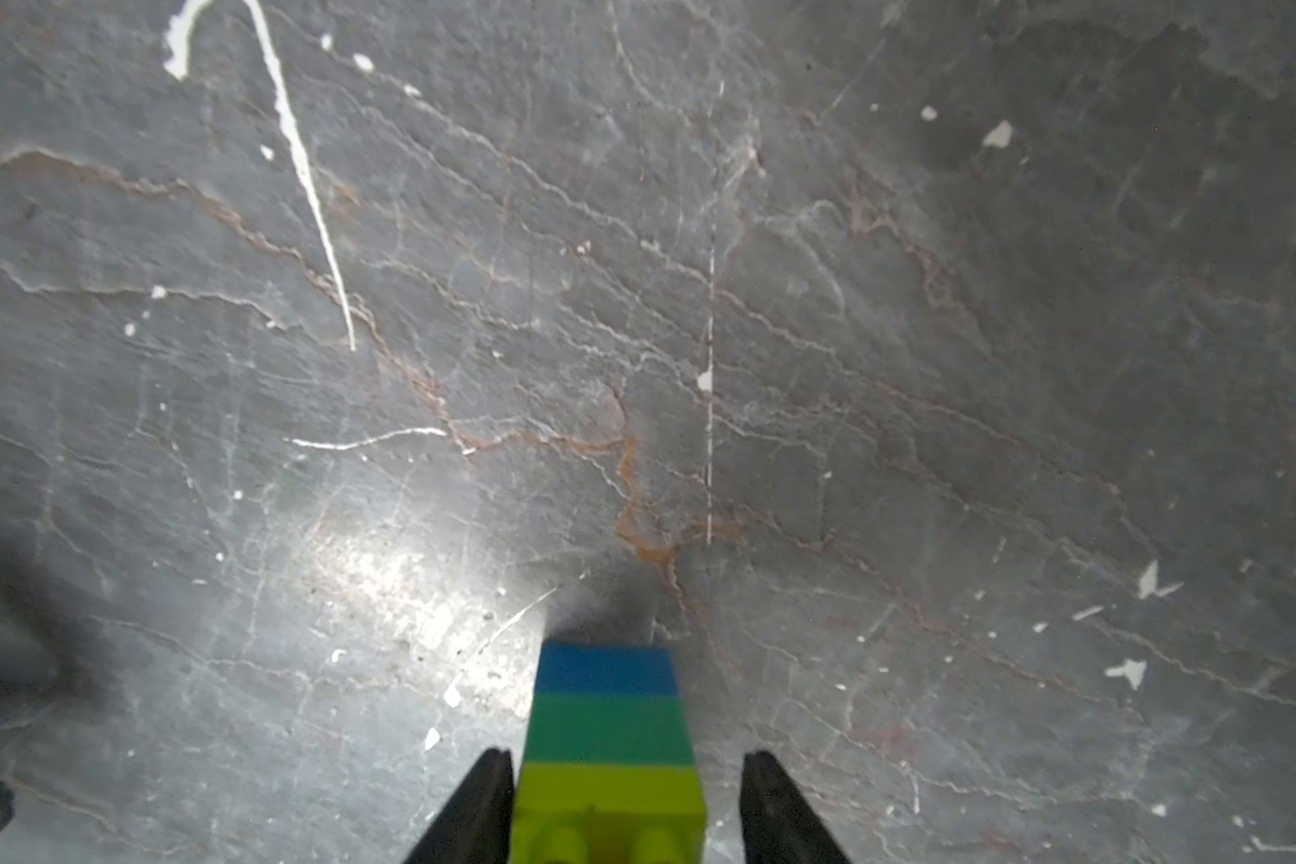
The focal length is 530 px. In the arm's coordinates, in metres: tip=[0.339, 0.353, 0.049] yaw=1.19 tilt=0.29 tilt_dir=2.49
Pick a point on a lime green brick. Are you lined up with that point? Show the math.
Lime green brick: pixel (610, 796)
Spot straight below the gripper: (640, 773)
Offset right in the image ≈ -0.006 m
Offset up in the image ≈ 0.003 m
Image right, in the arm's axes = (cos(yaw), sin(yaw)) = (cos(1.19), sin(1.19)) = (0.372, 0.928)
Image up, in the arm's axes = (-sin(yaw), cos(yaw)) = (-0.928, 0.372)
Move = offset right × image right + offset up × image up = -0.006 × (0.372, 0.928) + 0.003 × (-0.928, 0.372) = (-0.005, -0.004) m
Target = tip + move = (0.339, 0.353) + (-0.005, -0.004) = (0.334, 0.349) m
Distance to move = √((-0.005)² + (-0.004)²) = 0.006 m
Lined up (within 0.02 m)? 0.006 < 0.02, so yes
